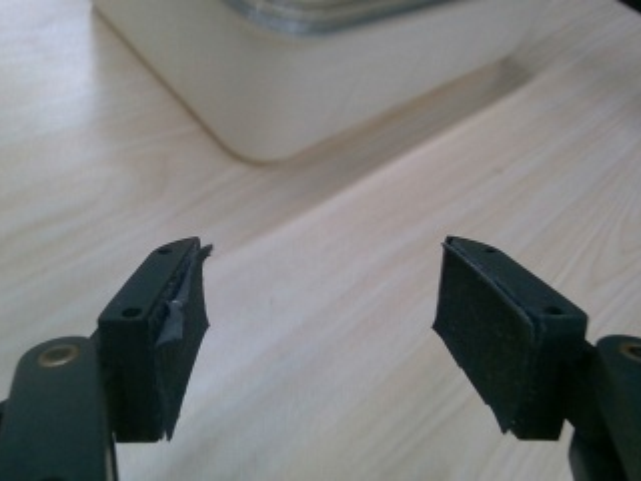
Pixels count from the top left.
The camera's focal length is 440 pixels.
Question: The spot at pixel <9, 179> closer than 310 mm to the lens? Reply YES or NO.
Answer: YES.

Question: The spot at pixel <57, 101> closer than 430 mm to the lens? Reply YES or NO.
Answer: YES.

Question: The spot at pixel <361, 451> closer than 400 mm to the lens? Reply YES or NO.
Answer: YES.

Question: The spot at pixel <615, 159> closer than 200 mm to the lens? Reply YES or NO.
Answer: NO.

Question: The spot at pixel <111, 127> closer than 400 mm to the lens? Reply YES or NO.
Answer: YES.

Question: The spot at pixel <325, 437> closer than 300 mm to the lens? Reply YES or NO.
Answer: YES.

